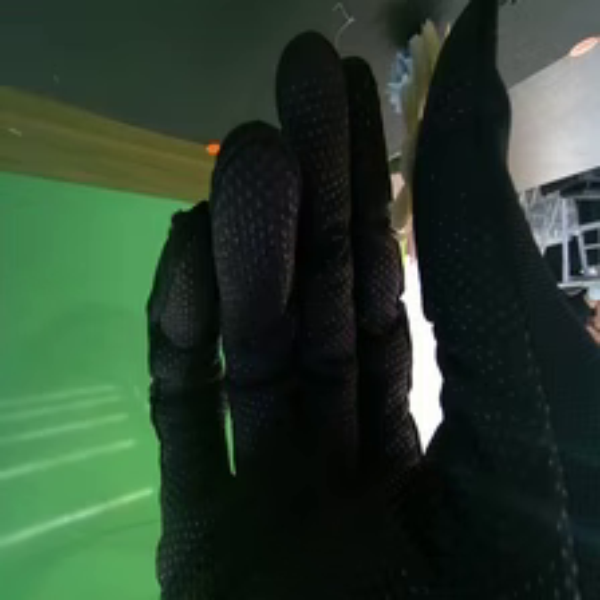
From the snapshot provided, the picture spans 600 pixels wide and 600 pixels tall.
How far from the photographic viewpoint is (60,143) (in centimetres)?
24.9

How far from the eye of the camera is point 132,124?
0.237m

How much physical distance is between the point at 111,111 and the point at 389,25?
197 millimetres

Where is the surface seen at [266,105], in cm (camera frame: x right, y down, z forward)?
(-2.7, -8.1, 22.7)

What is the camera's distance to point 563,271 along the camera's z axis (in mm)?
2458

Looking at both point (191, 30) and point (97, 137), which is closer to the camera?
point (191, 30)

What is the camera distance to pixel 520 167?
1.080ft

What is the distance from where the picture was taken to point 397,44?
0.180m

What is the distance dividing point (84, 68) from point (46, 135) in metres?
0.086

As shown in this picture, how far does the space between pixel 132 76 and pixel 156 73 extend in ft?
0.055

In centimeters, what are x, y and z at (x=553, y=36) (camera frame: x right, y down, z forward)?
(15.1, -8.9, 18.1)

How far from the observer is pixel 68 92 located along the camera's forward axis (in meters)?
0.201

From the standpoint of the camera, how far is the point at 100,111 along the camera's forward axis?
0.722 ft

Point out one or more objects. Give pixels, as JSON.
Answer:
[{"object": "yellow flower", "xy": [424, 68]}]

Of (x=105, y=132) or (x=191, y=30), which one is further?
(x=105, y=132)

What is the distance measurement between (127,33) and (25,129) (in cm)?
13.1

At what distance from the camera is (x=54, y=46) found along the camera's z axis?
0.171 metres
